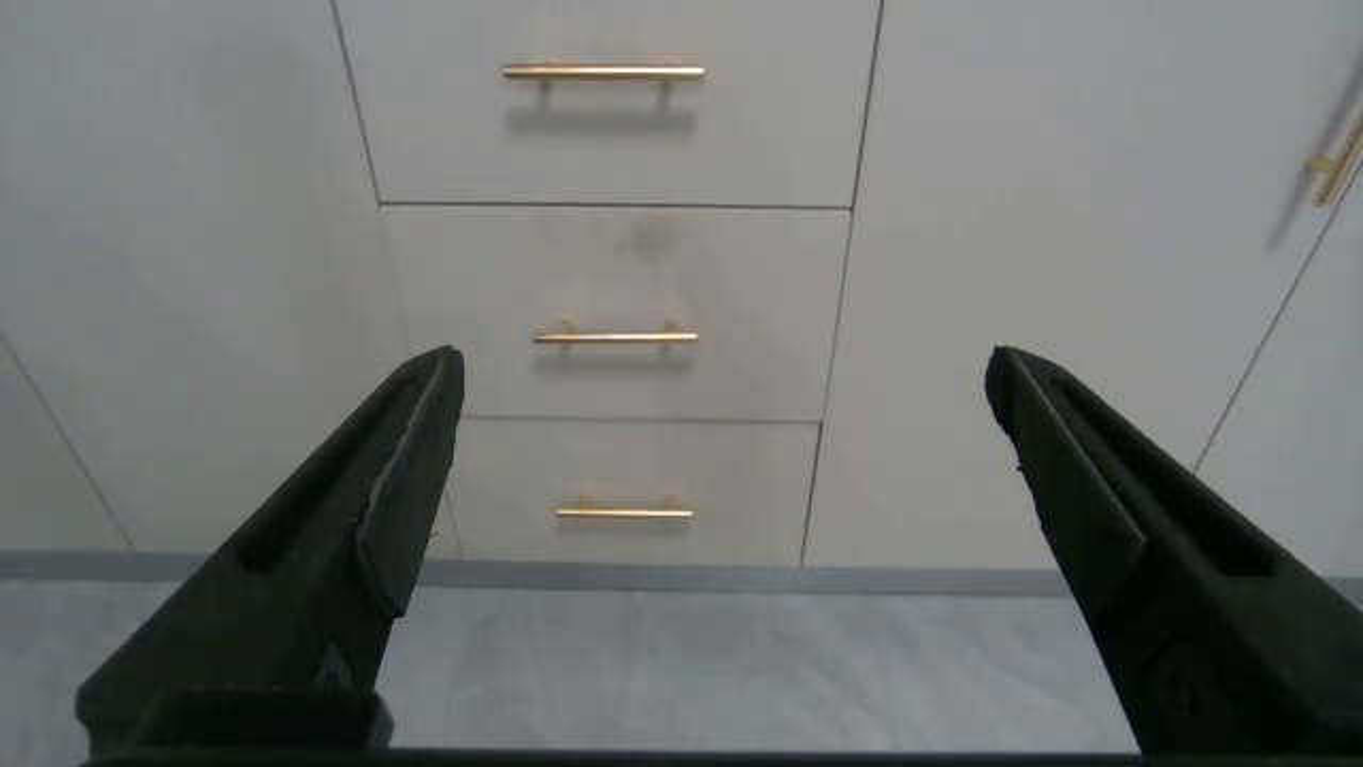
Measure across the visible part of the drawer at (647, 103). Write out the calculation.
Real size ≈ 38.6 cm
Edge pixels: (360, 103), (863, 103)
Apparent size = 863 - 360 = 503 px
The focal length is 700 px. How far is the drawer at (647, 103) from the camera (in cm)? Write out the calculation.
Distance = focal length × real size / apparent size = 700 × 38.6 / 503 = 53.7 cm
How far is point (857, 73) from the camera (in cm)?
51.7
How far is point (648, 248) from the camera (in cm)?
60.4
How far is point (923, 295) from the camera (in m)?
0.626
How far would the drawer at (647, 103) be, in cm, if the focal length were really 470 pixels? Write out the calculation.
Distance = focal length × real size / apparent size = 470 × 38.6 / 503 = 36.1 cm
